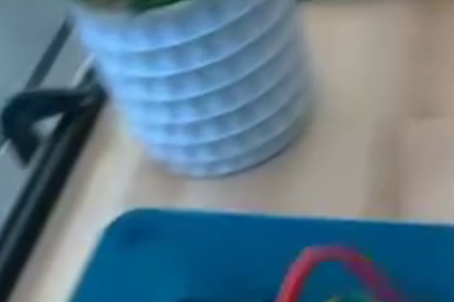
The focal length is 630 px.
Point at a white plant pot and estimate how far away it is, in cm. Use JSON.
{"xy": [201, 58], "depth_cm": 33.6}
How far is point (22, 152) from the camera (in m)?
0.493
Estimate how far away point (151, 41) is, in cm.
32.8
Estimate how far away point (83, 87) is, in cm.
48.7
